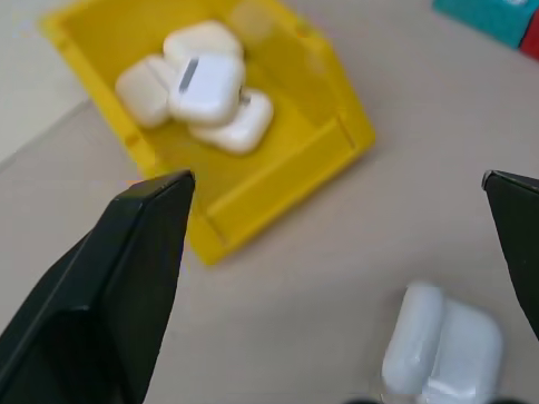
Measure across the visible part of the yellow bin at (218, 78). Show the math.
Physical span ≈ 10.9 cm
Edges: (124, 144), (303, 20)
Apparent span = √((303 − 124)² + (144 − 20)²) = 218 px
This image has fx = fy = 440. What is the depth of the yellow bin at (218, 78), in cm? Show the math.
Distance = focal length × physical span / apparent span = 440 × 10.9 / 218 = 22.0 cm
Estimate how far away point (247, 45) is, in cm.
28.2
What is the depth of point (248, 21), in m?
0.259
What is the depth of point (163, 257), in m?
0.081
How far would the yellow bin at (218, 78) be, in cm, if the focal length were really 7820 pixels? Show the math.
Distance = focal length × physical span / apparent span = 7820 × 10.9 / 218 = 391.0 cm
